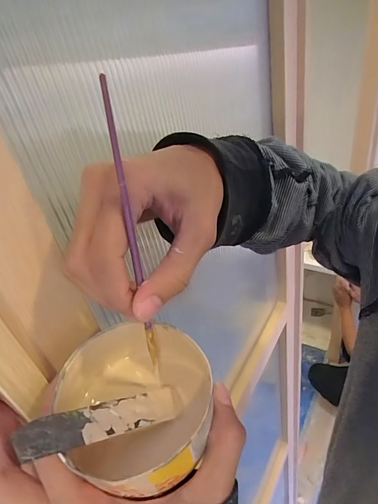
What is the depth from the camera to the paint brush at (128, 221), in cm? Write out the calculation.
Edges: (100, 73), (156, 370)
Physical size parallel to the image plane ≈ 15.6 cm
Size in pixels = √((156 - 100)² + (370 - 73)²) = 302 px
Focal length ≈ 340 px
Depth = focal length × physical size / size in pixels = 340 × 15.6 / 302 = 17.6 cm
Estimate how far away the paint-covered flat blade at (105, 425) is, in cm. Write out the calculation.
Edges: (11, 446), (177, 401)
Physical size parallel to the image plane ≈ 9.1 cm
Size in pixels = √((177 - 11)² + (446 - 401)²) = 172 px
Depth = focal length × physical size / size in pixels = 340 × 9.1 / 172 = 18.0 cm
